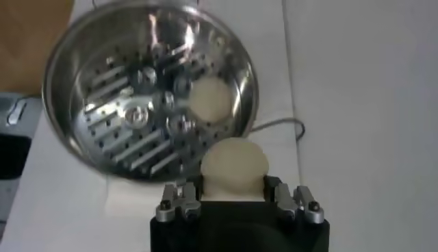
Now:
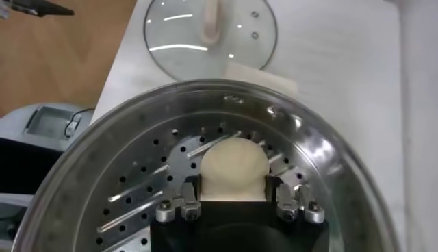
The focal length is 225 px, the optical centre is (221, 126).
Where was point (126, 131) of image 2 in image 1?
[97, 34]
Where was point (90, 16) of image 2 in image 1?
[17, 10]
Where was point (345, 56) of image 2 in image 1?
[246, 16]
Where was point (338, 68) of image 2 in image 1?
[242, 24]
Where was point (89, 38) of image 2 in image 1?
[19, 32]
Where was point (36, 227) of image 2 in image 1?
[51, 73]
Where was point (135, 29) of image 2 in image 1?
out of view
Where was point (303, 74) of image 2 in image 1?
hidden
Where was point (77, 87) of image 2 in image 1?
[13, 81]
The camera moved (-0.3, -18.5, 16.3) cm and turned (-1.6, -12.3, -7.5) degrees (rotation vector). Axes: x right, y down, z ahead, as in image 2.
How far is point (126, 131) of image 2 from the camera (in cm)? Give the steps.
Match in image 1: (97, 34)
Lens distortion: small
Without the rotation = (97, 34) rotated by (1.6, 12.3, 7.5) degrees = (165, 23)
Shift in y = 23 - 131 = -108 px
Pixels from centre = 23 - 126 = -103 px
Depth = (focal length * move down - pixels from centre * move ahead) / shift = (225 * (-18.5) - (-103) * 16.3) / (-108) = (-4162.5 - (-1678.9)) / (-108) = -2483.6 / (-108) = 23.0 cm
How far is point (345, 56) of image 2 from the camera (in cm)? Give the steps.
Match in image 1: (246, 16)
Lens distortion: small
Without the rotation = (246, 16) rotated by (1.6, 12.3, 7.5) degrees = (314, 9)
Shift in y = 9 - 56 = -47 px
Pixels from centre = 9 - 126 = -117 px
Depth = (focal length * move down - pixels from centre * move ahead) / shift = (225 * (-18.5) - (-117) * 16.3) / (-47) = (-4162.5 - (-1907.1)) / (-47) = -2255.4 / (-47) = 48.0 cm
